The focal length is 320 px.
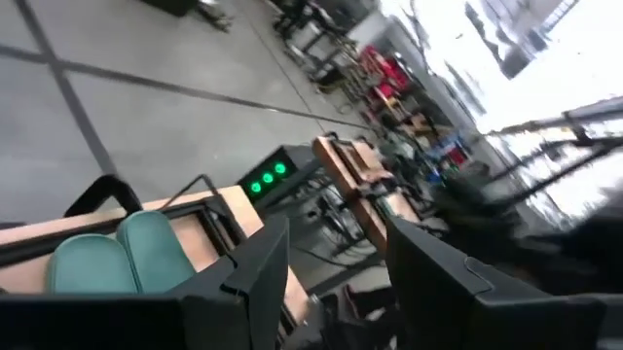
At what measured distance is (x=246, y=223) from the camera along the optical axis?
0.736 metres

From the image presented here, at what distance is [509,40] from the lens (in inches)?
162.61

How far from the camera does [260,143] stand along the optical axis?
10.258 ft

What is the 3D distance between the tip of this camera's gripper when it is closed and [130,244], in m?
0.394

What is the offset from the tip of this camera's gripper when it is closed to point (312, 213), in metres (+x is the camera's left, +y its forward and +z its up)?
(0.015, 2.676, -0.294)

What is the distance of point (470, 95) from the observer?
469.3 centimetres

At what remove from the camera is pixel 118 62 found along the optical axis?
6.991 ft

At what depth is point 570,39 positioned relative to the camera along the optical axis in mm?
3526

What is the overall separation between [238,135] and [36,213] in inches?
70.52

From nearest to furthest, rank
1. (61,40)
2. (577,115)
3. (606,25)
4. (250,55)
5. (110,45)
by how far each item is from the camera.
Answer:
(61,40), (110,45), (577,115), (606,25), (250,55)

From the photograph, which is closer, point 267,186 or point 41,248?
point 41,248

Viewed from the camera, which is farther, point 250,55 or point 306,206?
point 250,55

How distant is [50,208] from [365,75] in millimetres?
5121

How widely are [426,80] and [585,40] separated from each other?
1.985 m

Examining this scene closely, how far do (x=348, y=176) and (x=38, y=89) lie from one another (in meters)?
1.608

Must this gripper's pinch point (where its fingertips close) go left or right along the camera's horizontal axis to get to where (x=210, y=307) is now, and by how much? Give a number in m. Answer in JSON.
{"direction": "left", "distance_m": 0.025}

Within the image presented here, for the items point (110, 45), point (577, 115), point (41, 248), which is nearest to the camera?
point (41, 248)

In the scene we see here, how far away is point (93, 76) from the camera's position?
1.880 m

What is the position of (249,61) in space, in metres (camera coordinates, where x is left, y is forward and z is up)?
(0.878, 4.327, 1.599)

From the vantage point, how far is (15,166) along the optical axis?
1250mm

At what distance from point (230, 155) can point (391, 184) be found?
133.2cm

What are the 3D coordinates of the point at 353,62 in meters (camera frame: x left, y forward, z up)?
(-0.715, 5.580, 2.044)

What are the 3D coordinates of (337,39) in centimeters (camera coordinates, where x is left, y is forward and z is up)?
(-42.2, 557.8, 246.0)

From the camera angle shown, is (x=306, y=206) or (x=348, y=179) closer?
(x=348, y=179)

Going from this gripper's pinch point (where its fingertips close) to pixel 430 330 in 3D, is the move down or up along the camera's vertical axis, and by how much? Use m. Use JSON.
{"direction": "down", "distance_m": 0.017}

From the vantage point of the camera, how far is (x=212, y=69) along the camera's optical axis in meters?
3.251

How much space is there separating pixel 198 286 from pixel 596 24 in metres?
4.652
